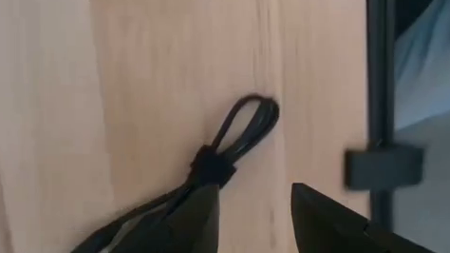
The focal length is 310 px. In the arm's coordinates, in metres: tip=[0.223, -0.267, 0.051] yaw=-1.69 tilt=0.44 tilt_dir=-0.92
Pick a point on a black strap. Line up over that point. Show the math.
Black strap: at (213, 167)
Where the gripper would land: (217, 177)
Error right in the picture ≈ -0.002 m
Error up in the picture ≈ 0.006 m
Picture right, in the arm's axes = (cos(yaw), sin(yaw)) = (cos(-1.69), sin(-1.69)) = (-0.119, -0.993)
Picture up, in the arm's axes = (-sin(yaw), cos(yaw)) = (0.993, -0.119)
Move = error right × picture right + error up × picture up = -0.002 × (-0.119, -0.993) + 0.006 × (0.993, -0.119) = (0.006, 0.001) m
Goal = tip + move = (0.223, -0.267) + (0.006, 0.001) = (0.229, -0.266) m
Distance to move = √(0.006² + 0.001²) = 0.006 m
Lined up to begin with (within 0.02 m)? 0.006 < 0.02, so yes
